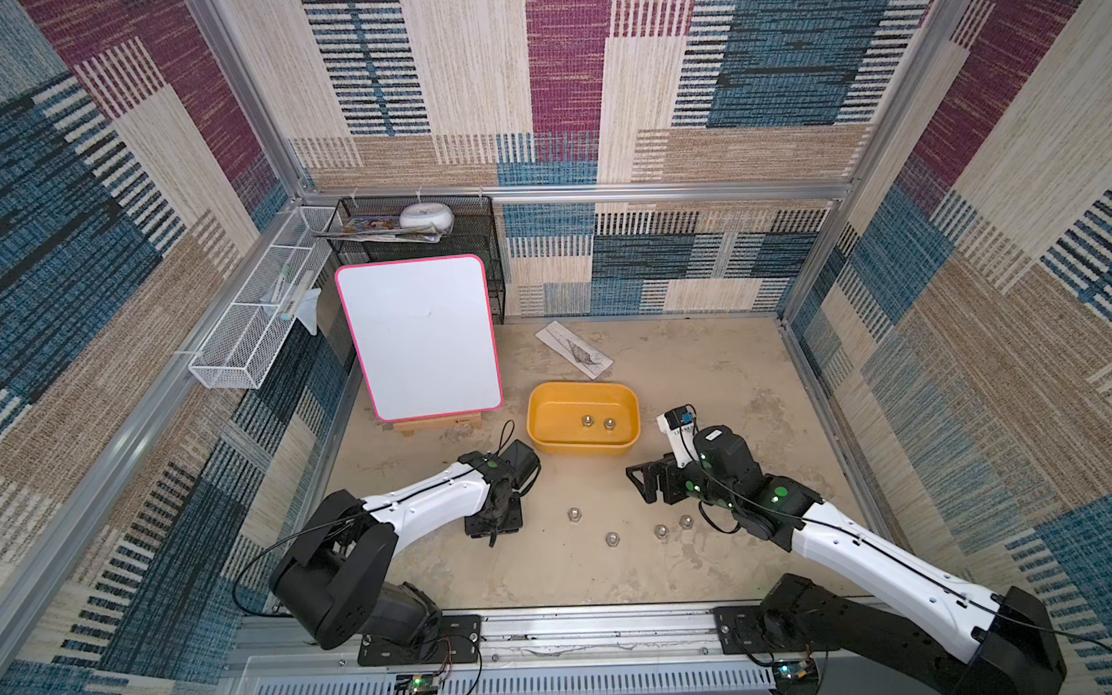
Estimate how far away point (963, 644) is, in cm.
41.7
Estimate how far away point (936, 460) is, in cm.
78.3
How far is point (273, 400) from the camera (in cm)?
86.1
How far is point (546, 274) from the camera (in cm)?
115.7
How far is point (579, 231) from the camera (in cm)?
106.3
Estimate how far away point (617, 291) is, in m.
1.21
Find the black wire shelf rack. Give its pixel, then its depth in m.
(474, 212), 0.926 m
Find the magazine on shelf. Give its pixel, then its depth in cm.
(372, 228), 93.1 cm
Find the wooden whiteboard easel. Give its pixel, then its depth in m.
(410, 428), 0.991 m
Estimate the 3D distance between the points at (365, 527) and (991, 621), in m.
0.63
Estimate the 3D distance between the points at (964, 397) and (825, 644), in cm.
46.0
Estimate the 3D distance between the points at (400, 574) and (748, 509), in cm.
63.3
